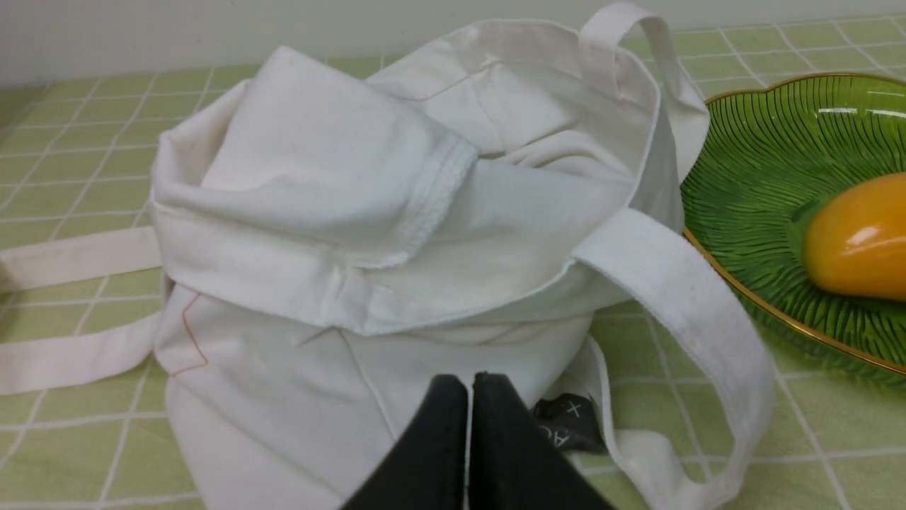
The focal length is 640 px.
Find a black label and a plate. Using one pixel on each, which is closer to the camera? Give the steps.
Black label: pixel (565, 426), depth ≈ 25.0 cm
Plate: pixel (750, 176), depth ≈ 37.6 cm
Compare the depths: 25.0 < 37.6
Answer: black label
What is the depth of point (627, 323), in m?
0.30
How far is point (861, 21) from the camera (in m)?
0.55
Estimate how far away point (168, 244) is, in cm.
21.5
